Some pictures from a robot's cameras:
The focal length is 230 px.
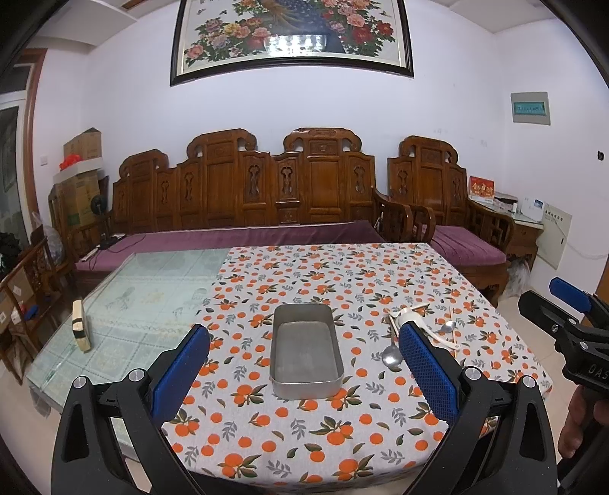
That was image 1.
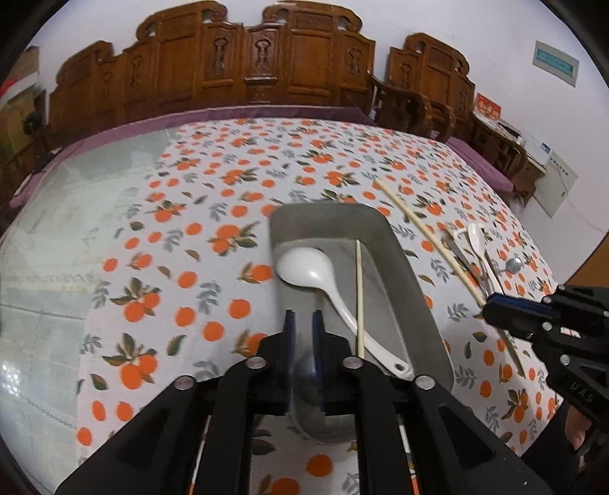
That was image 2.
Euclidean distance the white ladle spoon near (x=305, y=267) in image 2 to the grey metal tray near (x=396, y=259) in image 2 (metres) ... 0.090
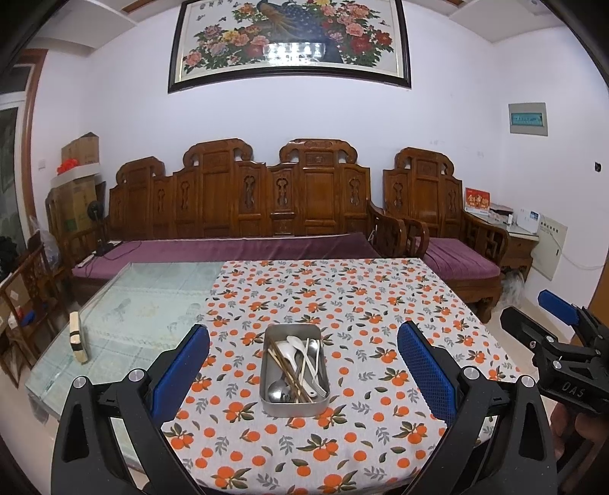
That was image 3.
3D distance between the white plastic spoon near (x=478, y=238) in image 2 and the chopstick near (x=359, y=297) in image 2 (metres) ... 0.260
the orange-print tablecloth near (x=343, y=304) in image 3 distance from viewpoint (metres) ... 0.673
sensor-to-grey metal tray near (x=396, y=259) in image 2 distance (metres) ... 0.218
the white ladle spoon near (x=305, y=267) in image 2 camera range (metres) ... 0.219
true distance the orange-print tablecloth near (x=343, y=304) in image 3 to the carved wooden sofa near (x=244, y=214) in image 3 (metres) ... 1.079
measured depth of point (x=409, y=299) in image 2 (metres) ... 0.199
